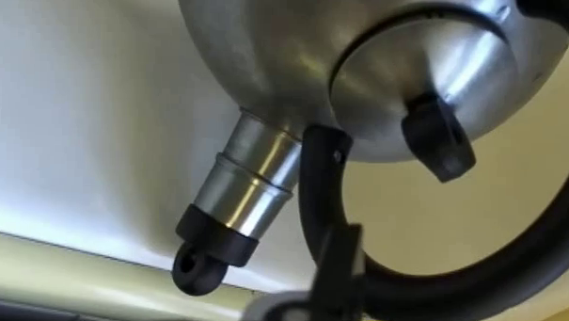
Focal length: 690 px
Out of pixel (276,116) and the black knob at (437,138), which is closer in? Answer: The black knob at (437,138) is closer to the camera.
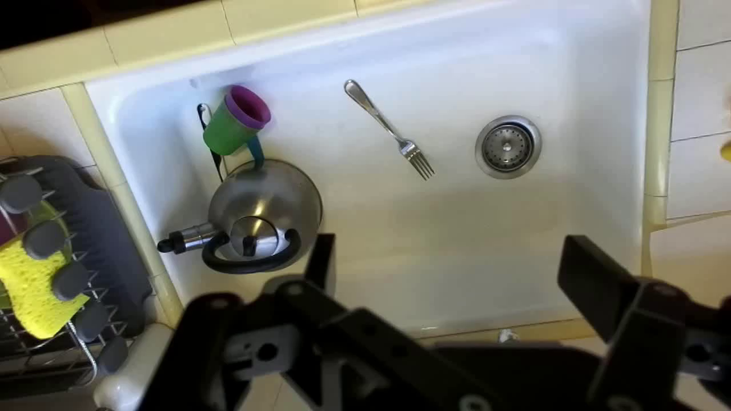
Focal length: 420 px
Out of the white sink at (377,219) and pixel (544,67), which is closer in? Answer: Pixel (544,67) is closer to the camera.
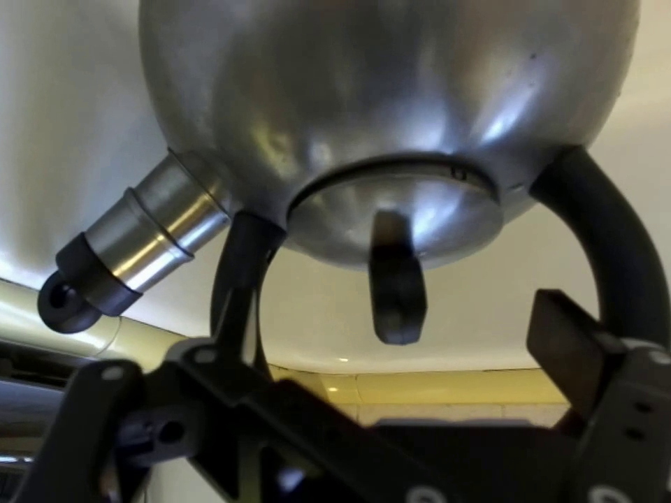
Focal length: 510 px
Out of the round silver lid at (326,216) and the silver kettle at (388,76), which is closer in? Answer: The silver kettle is closer to the camera.
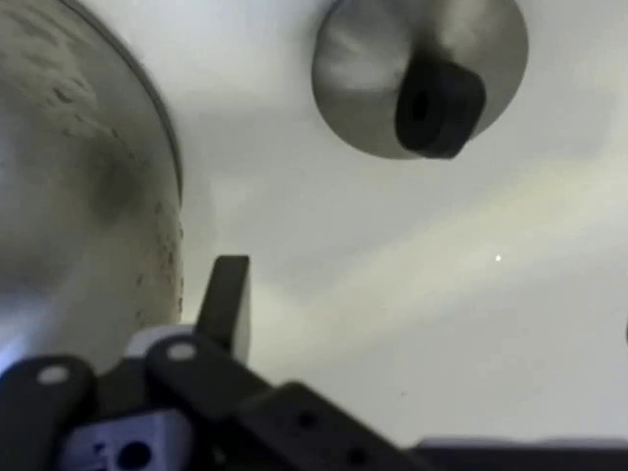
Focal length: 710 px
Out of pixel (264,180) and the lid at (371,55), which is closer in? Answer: The lid at (371,55) is closer to the camera.
